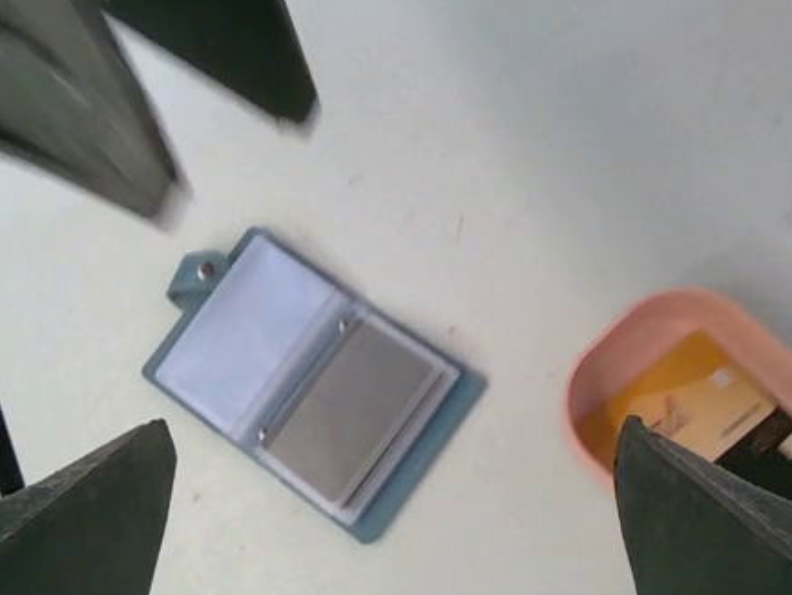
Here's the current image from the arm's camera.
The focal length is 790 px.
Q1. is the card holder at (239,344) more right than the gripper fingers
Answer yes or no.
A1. no

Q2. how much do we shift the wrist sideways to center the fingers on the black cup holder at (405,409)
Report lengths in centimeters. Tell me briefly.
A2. I don't see any black cup holder in this image.

